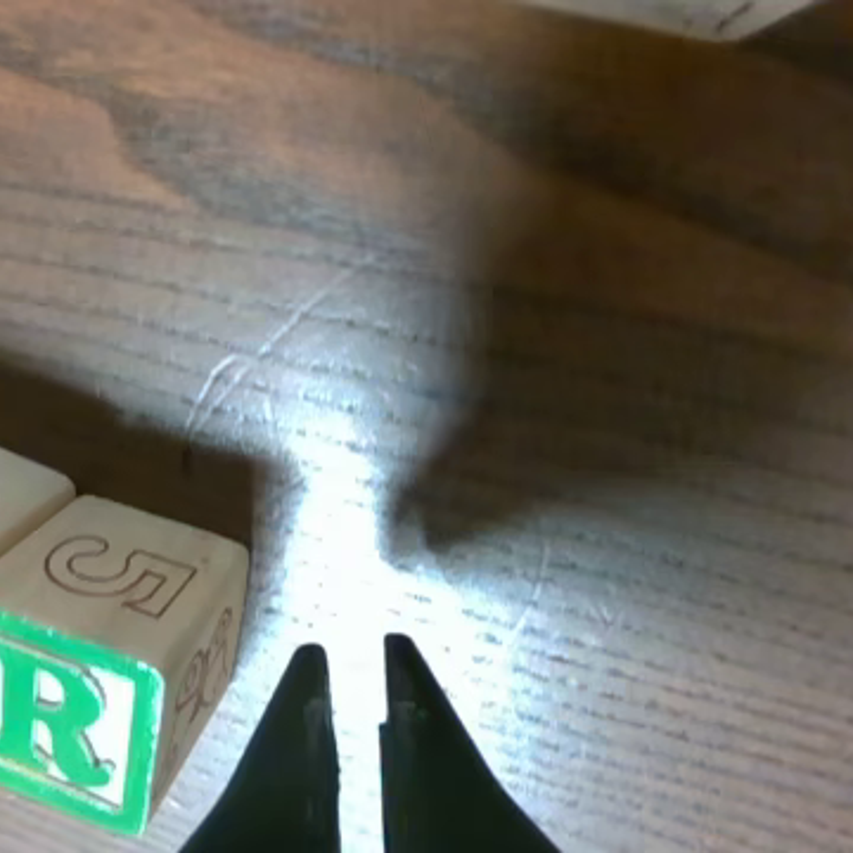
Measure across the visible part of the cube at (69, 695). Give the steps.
True size ≈ 4.1 cm
Edge pixels: (30, 796), (143, 512)
Size in the image = √((143 - 30)² + (796 - 512)²) = 306 px
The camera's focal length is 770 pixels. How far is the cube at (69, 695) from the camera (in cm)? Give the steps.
Distance = focal length × true size / size in the image = 770 × 4.1 / 306 = 10.3 cm
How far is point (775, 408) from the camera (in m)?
0.091
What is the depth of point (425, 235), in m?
0.095
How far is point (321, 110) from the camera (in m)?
0.093
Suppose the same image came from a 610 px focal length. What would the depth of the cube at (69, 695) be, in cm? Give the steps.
Distance = focal length × true size / size in the image = 610 × 4.1 / 306 = 8.2 cm
